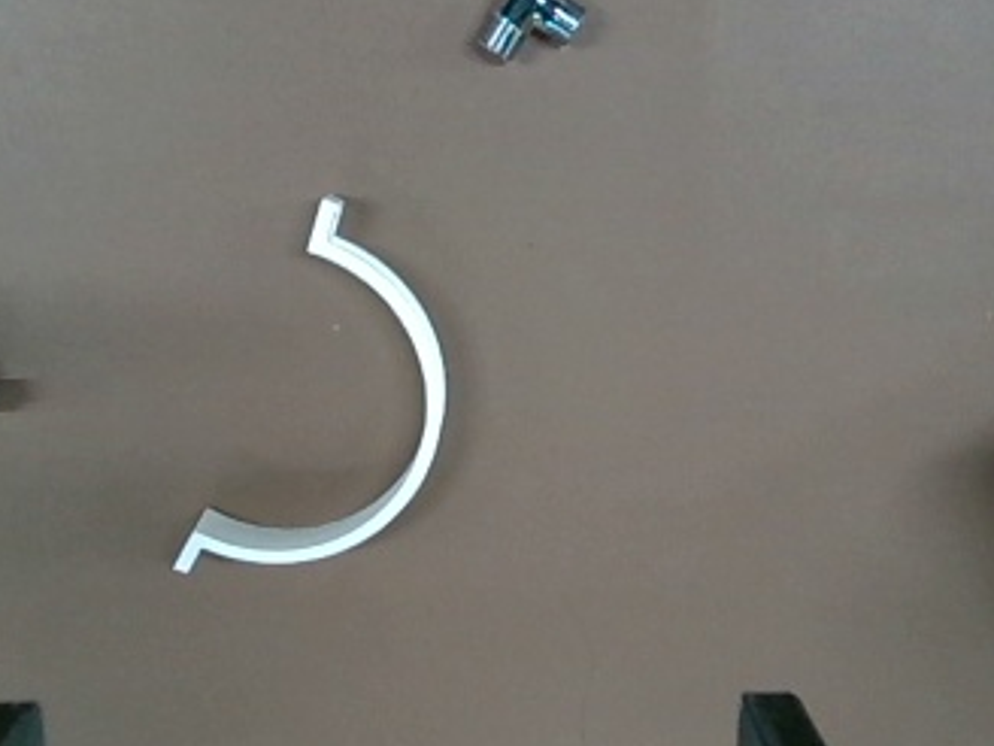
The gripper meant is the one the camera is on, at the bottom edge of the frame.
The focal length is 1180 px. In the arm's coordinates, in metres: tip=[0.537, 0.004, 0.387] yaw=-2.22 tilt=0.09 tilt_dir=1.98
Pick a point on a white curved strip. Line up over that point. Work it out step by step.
White curved strip: at (225, 538)
Spot straight below the gripper: (489, 270)
Gap right in the image ≈ -0.128 m
Gap up in the image ≈ -0.125 m
Image right, in the arm's axes = (cos(yaw), sin(yaw)) = (cos(-2.22), sin(-2.22)) = (-0.605, -0.797)
Image up, in the arm's axes = (-sin(yaw), cos(yaw)) = (0.797, -0.605)
Move = gap right × image right + gap up × image up = -0.128 × (-0.605, -0.797) + (-0.125) × (0.797, -0.605) = (-0.022, 0.178) m
New position = tip + move = (0.537, 0.004) + (-0.022, 0.178) = (0.515, 0.182) m
Distance to move = √((-0.022)² + 0.178²) = 0.179 m
Already lined up (within 0.02 m)? 0.179 ≥ 0.02, so no
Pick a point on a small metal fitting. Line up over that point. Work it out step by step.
Small metal fitting: at (540, 10)
Spot straight below the gripper: (489, 270)
Gap right in the image ≈ 0.026 m
Gap up in the image ≈ 0.119 m
Image right, in the arm's axes = (cos(yaw), sin(yaw)) = (cos(-2.22), sin(-2.22)) = (-0.605, -0.797)
Image up, in the arm's axes = (-sin(yaw), cos(yaw)) = (0.797, -0.605)
Move = gap right × image right + gap up × image up = 0.026 × (-0.605, -0.797) + 0.119 × (0.797, -0.605) = (0.079, -0.093) m
New position = tip + move = (0.537, 0.004) + (0.079, -0.093) = (0.616, -0.089) m
Distance to move = √(0.079² + (-0.093)²) = 0.122 m
Already lined up (within 0.02 m)? 0.122 ≥ 0.02, so no
